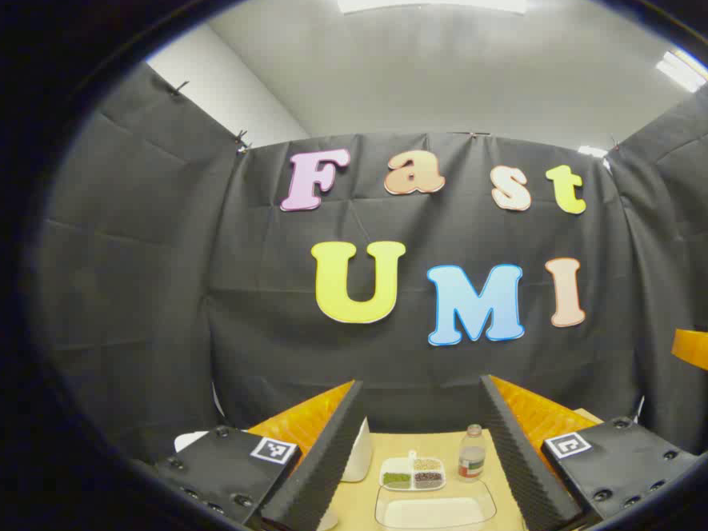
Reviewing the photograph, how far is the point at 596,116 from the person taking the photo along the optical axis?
1307 mm

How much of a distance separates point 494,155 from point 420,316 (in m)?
0.91

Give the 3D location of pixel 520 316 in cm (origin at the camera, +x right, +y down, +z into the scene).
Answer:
(63.5, 22.8, 81.7)

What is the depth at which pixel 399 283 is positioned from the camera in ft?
3.12

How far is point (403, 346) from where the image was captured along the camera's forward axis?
0.90 metres

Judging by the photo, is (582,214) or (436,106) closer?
(582,214)

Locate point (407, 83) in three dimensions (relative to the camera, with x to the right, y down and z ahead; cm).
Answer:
(39.2, -213.5, 195.7)

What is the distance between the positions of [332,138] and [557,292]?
4.473ft

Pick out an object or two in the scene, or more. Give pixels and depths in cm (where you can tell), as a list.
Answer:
- small bottle (471, 452): 36.1 cm
- small divided dish (413, 473)

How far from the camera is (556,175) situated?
2.781 ft

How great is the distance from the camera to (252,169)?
1.23 meters

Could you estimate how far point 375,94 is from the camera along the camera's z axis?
220.9 centimetres

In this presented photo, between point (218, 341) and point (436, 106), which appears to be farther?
point (436, 106)

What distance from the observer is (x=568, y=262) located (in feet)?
2.55

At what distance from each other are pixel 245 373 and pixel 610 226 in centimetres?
177.8

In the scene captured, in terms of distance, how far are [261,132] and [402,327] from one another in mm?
2417

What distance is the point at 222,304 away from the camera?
1.05m

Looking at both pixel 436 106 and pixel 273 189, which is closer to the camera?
pixel 273 189
